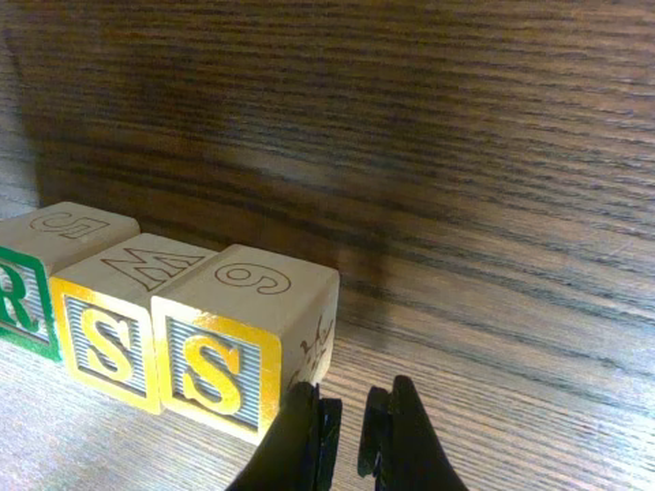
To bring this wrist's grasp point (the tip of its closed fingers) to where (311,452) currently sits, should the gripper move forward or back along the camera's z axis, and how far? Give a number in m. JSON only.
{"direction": "back", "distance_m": 0.029}

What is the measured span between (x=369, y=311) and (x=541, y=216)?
43mm

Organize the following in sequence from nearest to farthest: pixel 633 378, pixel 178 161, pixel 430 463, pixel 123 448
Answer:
pixel 430 463
pixel 633 378
pixel 178 161
pixel 123 448

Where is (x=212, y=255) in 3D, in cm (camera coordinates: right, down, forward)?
(-2.9, 0.3, 11.2)

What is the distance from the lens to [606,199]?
0.257 ft

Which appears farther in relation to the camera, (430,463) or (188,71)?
(188,71)

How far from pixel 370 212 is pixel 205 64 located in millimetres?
49

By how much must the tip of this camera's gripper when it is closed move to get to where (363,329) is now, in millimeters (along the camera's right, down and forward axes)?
(10, -14, 12)

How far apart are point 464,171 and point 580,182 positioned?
0.066 feet

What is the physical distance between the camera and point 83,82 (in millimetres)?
112

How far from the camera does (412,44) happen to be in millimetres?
81

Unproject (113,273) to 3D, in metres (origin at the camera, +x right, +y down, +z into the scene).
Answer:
(-0.049, 0.006, 0.101)

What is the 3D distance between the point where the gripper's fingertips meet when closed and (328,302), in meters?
0.022

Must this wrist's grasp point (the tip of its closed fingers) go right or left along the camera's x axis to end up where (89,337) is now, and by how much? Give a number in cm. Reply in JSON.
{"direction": "left", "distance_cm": 5.3}

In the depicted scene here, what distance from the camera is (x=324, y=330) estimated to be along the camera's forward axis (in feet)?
0.334

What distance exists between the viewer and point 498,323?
0.094 metres

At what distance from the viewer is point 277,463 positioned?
0.060 meters

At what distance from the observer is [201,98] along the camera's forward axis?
0.331 ft

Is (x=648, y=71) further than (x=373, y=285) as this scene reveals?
No

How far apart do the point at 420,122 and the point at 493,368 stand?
56 mm

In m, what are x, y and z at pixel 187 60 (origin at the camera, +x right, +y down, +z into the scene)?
(-0.031, -0.042, 0.099)

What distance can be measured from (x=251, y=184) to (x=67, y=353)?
6.1 centimetres

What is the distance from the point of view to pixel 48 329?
0.106 m

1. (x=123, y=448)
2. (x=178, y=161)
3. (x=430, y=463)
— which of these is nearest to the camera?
(x=430, y=463)

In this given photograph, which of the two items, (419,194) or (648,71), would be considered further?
(419,194)

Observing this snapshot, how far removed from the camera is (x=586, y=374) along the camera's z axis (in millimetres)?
90

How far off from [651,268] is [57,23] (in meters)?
0.142
